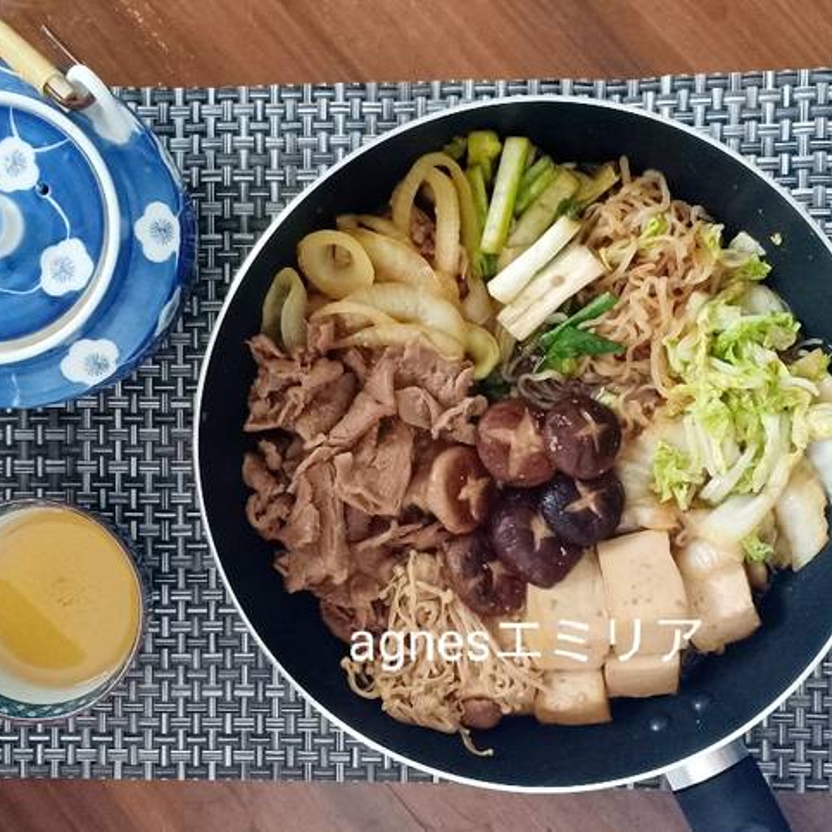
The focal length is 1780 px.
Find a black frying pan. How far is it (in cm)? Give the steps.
Location: (713, 682)
Endpoints: (428, 118), (718, 827)
Apparent span = √((718 − 428)² + (827 − 118)²) = 766 px
Actual span ≈ 29.9 cm
Depth = focal length × actual span ÷ apparent span = 1780 × 29.9 ÷ 766 = 69.5 cm
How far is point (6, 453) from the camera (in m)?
0.75
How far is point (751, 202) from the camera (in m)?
0.69
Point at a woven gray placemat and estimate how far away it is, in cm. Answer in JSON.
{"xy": [149, 446], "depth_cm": 74.5}
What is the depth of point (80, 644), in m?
0.73
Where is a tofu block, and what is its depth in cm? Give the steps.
Location: (642, 591)
Endpoints: (634, 534), (651, 655)
Apparent span = √((651 − 634)² + (655 − 534)²) = 122 px
Actual span ≈ 4.7 cm
Depth = focal length × actual span ÷ apparent span = 1780 × 4.7 ÷ 122 = 68.6 cm
